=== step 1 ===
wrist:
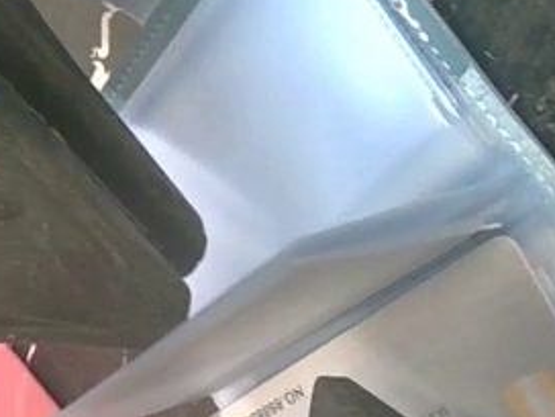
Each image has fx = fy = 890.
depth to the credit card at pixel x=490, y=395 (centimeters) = 16.9
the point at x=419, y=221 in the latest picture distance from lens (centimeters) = 15.4
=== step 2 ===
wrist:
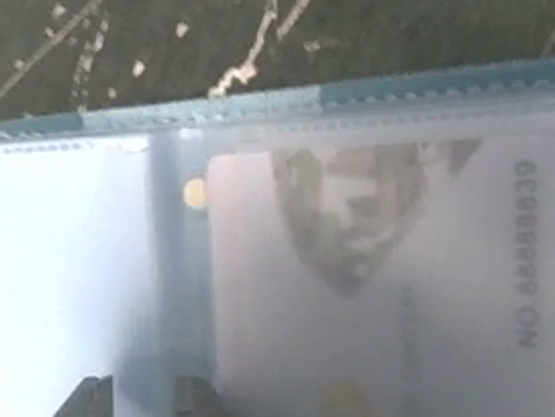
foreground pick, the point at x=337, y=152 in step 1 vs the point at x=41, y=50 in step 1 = point at x=41, y=50 in step 1
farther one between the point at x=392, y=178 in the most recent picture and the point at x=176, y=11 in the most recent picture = point at x=176, y=11 in the most recent picture
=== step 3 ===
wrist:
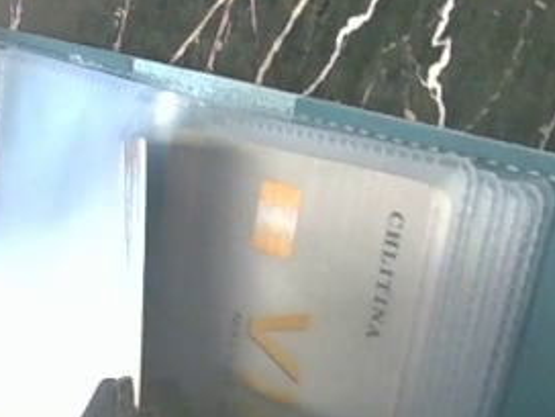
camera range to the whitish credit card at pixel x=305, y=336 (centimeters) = 13.8
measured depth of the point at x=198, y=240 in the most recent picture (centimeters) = 15.2
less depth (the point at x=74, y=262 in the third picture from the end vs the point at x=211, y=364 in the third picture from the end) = point at x=74, y=262 in the third picture from the end
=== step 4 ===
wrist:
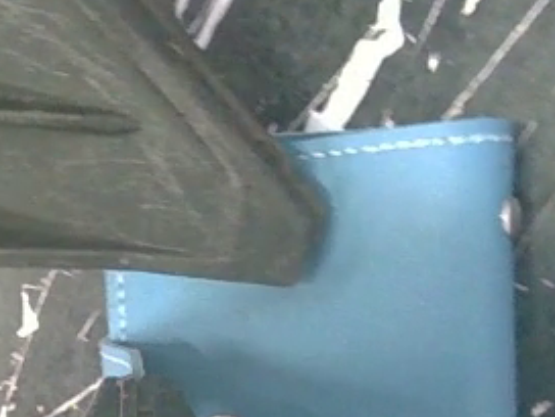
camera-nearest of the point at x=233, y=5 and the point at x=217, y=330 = point at x=217, y=330
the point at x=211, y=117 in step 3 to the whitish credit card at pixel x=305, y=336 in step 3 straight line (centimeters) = 4.3
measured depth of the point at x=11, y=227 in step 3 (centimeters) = 19.3
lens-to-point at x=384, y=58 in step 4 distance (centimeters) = 17.0
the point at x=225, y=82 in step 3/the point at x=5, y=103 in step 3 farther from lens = point at x=5, y=103 in step 3
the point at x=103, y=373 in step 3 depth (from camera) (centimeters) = 17.4
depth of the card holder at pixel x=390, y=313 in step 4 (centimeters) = 14.8
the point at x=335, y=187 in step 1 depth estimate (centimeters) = 18.0
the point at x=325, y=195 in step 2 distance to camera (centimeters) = 13.2
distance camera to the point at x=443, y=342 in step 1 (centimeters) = 17.5
